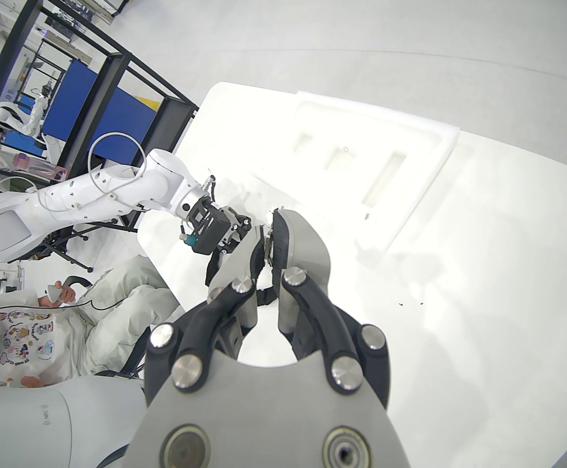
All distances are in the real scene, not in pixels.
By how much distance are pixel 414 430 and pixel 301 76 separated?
1.551m

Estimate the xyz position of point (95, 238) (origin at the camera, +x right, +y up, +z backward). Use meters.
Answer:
(-2.000, -0.134, -2.285)

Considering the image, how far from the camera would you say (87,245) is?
2.364m

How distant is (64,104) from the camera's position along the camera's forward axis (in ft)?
4.984

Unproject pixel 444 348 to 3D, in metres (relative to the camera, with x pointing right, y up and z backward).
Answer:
(0.230, -0.167, -0.269)

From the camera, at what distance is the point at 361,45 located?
1.076 m

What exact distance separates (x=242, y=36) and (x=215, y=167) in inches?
67.80

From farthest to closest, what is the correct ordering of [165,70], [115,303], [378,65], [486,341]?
[165,70] → [378,65] → [115,303] → [486,341]

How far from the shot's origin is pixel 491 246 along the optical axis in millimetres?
263

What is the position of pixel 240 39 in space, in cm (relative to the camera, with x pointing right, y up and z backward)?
(-28.1, 151.2, -163.2)

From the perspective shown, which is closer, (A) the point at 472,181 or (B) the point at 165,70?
(A) the point at 472,181

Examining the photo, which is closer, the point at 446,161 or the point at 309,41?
the point at 446,161

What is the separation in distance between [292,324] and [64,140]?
7.936 ft

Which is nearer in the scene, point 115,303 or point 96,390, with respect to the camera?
point 96,390

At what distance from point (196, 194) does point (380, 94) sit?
1.053 metres

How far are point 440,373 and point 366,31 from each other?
1.527 metres

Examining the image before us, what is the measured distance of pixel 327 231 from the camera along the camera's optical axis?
0.386 m

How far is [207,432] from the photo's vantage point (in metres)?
0.047

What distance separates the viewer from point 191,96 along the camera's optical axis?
6.074 feet

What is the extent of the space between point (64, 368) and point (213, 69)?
2146 millimetres

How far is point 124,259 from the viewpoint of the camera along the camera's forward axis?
6.174 ft

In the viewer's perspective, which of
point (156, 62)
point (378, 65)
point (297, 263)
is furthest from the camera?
point (156, 62)

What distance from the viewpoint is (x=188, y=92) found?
188.4 centimetres
